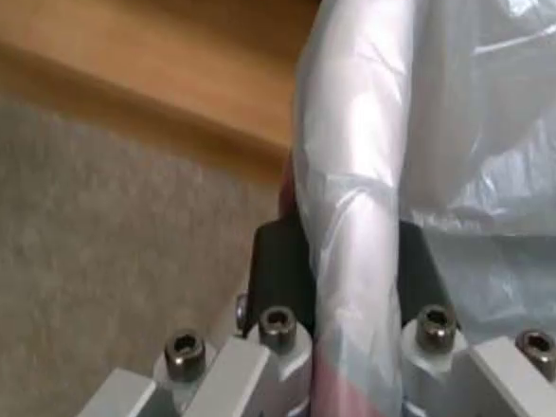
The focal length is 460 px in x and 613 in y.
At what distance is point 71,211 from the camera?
414 mm

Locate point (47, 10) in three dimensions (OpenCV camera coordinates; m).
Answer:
(-0.208, -0.134, 0.420)

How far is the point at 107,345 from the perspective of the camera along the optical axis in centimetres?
38.0

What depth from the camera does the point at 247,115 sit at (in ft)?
1.493

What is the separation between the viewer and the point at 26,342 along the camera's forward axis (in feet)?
1.188

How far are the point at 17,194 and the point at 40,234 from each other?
0.116 ft

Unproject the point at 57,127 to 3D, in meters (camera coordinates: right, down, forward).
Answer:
(-0.209, -0.057, 0.441)

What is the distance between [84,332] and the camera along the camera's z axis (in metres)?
0.378

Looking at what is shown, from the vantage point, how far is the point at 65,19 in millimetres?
423

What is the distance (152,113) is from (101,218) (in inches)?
3.35

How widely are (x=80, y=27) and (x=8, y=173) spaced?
117mm

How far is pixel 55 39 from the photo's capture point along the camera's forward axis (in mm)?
412

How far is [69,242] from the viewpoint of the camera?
15.87 inches

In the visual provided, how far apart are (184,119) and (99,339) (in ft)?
0.537

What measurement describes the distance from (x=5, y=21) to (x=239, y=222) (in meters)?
0.245

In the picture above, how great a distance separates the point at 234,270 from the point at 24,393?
0.613 feet

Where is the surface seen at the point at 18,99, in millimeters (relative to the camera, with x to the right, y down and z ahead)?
(-243, -76, 436)

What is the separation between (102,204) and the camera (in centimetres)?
42.6
